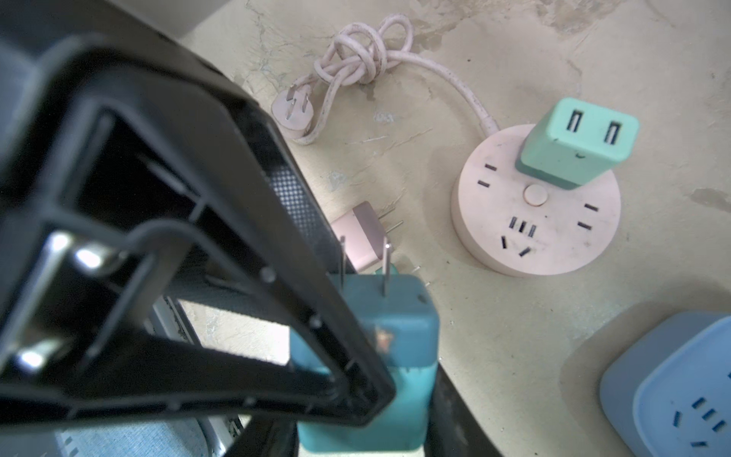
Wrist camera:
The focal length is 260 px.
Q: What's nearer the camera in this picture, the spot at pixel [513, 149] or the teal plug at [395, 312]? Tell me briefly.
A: Should be the teal plug at [395, 312].
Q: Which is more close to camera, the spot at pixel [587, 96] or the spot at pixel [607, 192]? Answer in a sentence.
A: The spot at pixel [607, 192] is closest.
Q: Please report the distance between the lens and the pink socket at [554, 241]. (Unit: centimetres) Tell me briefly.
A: 16.7 centimetres from the camera.
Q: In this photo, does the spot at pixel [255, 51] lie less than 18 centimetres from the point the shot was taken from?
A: No.
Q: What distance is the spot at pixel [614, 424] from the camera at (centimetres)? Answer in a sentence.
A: I'd say 16.0 centimetres.
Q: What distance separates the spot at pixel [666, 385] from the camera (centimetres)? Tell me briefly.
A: 14.3 centimetres, roughly.
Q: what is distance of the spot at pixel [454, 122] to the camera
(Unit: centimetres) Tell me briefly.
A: About 22.5 centimetres from the camera.
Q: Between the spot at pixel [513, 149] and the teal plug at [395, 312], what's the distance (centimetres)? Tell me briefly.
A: Around 16.9 centimetres.
